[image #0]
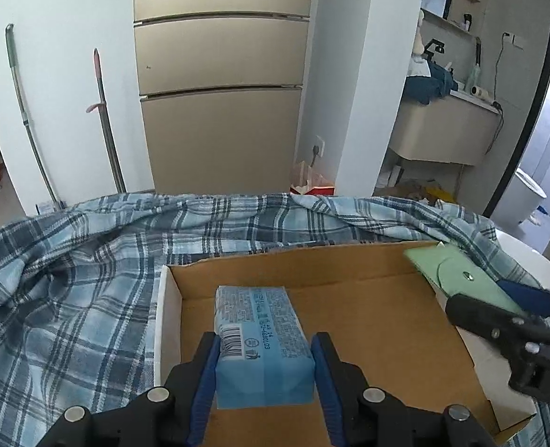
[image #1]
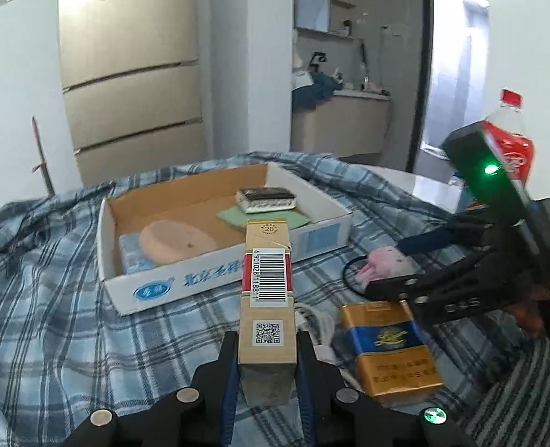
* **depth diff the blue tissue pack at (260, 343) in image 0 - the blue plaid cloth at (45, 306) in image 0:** -0.066 m
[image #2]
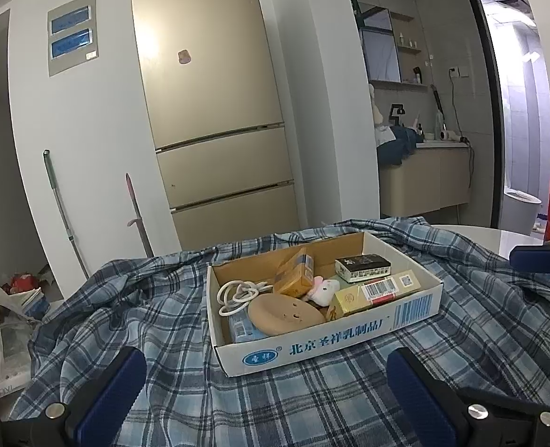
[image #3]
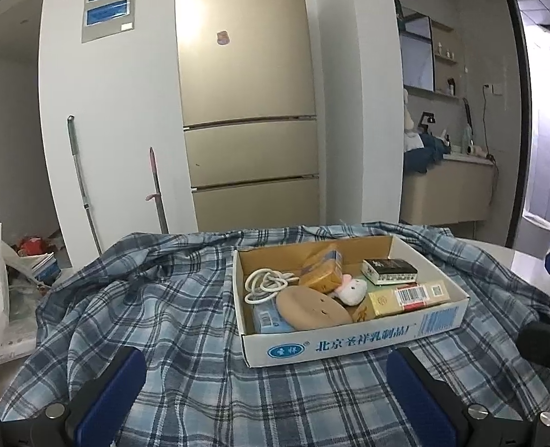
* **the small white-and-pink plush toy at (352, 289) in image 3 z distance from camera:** 0.311 m
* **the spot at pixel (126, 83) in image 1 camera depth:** 0.869 m
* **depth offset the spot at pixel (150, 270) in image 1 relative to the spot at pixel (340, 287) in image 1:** -0.047 m
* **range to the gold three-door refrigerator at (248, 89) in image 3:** 1.029 m
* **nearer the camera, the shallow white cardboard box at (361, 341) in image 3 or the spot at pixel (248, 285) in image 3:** The shallow white cardboard box at (361, 341) in image 3
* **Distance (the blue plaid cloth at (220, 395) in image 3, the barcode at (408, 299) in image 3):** 0.186 m
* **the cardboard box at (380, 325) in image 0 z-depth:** 0.210 m
